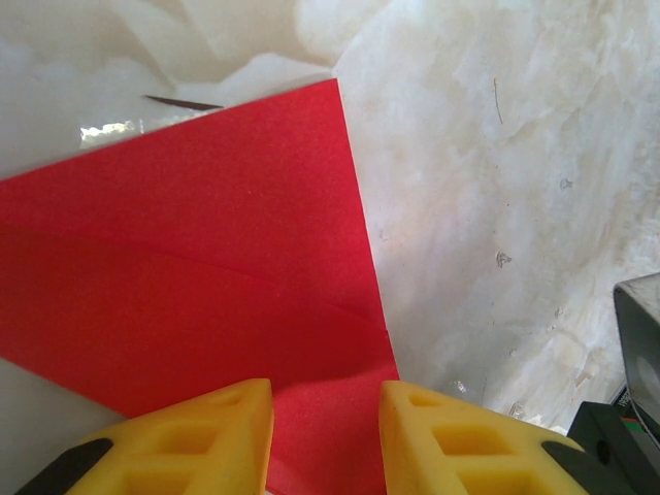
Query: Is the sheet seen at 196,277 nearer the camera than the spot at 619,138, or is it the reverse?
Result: the sheet seen at 196,277
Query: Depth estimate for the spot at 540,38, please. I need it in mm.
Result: 133 mm
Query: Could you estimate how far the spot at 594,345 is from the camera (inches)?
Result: 10.5 in
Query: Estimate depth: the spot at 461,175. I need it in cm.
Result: 12.3 cm
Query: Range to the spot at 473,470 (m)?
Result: 0.057 m
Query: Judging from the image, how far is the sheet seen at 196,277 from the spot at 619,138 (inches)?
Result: 8.8 in
